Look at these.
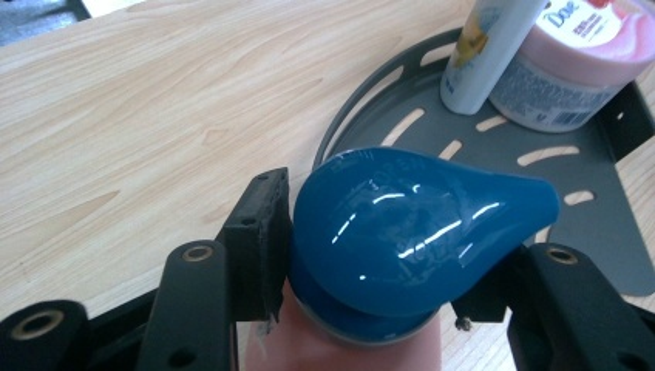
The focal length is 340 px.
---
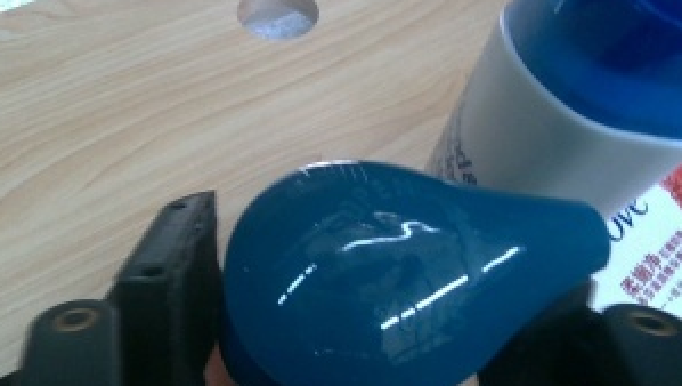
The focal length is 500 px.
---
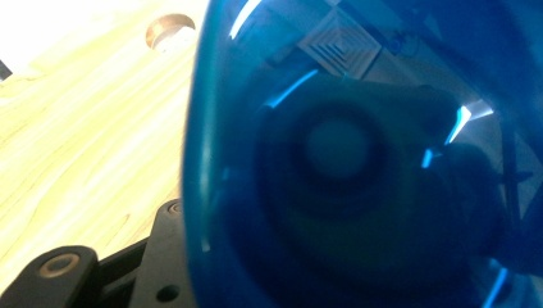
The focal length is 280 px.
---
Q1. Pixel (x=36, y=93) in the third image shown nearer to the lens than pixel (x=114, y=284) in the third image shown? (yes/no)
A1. no

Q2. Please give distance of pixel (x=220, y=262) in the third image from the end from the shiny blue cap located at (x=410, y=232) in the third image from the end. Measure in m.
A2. My estimate is 0.040 metres.

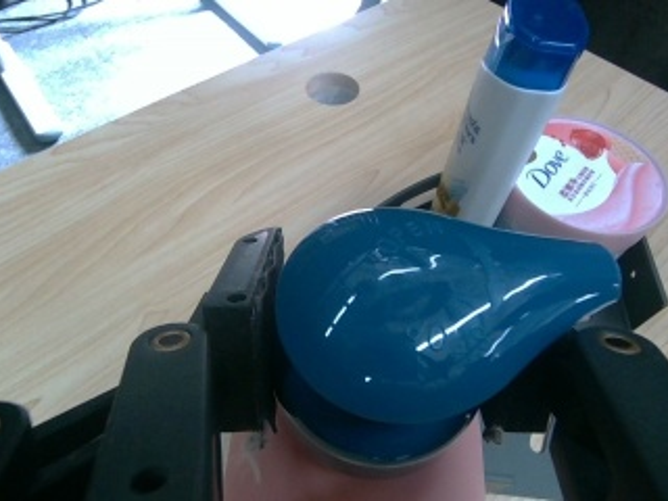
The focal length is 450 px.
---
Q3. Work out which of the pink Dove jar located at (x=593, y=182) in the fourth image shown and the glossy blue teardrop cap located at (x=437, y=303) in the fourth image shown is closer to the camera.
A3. That's the glossy blue teardrop cap.

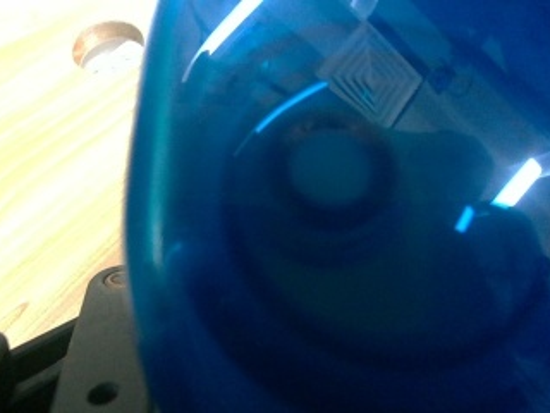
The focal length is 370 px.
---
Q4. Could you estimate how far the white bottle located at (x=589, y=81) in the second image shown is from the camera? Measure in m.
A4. It's 0.077 metres away.

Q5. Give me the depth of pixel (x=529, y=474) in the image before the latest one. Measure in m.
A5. Maybe 0.242 metres.

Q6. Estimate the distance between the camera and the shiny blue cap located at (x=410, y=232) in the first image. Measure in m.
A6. Roughly 0.071 metres from the viewpoint.

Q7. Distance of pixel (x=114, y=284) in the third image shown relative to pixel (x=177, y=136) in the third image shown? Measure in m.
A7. Best guess: 0.177 metres.

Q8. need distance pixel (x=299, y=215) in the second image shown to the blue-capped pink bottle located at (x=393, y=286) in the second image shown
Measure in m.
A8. approx 0.018 metres

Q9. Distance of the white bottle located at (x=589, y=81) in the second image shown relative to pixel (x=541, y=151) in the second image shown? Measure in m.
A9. About 0.014 metres.

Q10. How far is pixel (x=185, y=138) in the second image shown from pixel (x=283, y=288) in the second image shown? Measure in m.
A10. Just about 0.195 metres.

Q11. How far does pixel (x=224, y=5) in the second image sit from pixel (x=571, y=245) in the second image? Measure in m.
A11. Approximately 0.280 metres.

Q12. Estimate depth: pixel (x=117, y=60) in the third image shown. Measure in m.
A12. I'd say 0.261 metres.

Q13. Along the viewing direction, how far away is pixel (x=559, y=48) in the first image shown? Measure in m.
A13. Somewhere near 0.214 metres.

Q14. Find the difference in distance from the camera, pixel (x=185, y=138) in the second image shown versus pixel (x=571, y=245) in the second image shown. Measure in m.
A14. Approximately 0.171 metres.

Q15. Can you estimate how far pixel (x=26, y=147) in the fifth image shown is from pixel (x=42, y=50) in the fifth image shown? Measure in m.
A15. 0.079 metres

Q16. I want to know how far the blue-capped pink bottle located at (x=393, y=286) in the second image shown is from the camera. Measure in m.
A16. Looks like 0.071 metres.

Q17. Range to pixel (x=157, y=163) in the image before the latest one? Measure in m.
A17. 0.361 metres, roughly.

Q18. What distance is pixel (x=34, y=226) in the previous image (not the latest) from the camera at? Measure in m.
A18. 0.321 metres, roughly.

